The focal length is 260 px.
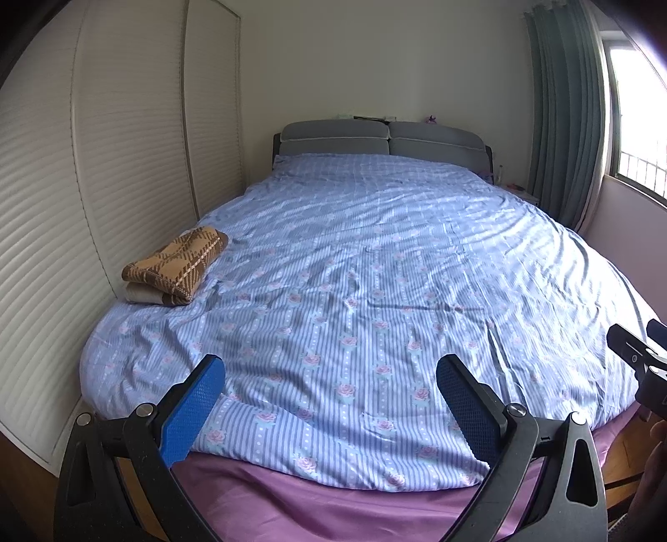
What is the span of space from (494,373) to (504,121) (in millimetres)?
2582

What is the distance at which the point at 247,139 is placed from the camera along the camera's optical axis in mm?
2120

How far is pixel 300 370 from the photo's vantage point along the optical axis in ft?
1.101

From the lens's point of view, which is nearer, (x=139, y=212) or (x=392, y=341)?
(x=392, y=341)

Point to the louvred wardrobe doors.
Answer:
(125, 146)

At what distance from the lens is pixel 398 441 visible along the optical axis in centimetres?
25.8

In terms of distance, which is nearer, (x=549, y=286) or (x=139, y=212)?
(x=549, y=286)

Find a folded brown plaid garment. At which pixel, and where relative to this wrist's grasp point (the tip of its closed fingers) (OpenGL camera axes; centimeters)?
(177, 263), offset (-31.8, 7.4, -33.4)

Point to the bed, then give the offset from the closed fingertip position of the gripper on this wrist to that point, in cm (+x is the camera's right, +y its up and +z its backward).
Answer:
(375, 292), offset (8.6, 1.5, -35.0)

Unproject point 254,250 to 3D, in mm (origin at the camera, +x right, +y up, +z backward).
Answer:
(-192, 80, -621)

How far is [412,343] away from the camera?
0.379m

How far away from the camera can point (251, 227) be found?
0.753 meters

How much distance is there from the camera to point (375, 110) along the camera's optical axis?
1.876m

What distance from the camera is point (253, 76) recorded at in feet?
5.796

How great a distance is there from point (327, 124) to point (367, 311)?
1.953 metres

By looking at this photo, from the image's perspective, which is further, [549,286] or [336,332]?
[549,286]

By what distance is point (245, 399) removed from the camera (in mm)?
300

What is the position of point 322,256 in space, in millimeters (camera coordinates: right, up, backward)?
(-19, 58, -579)

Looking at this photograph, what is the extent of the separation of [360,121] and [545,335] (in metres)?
2.063

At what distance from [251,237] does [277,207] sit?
0.855ft
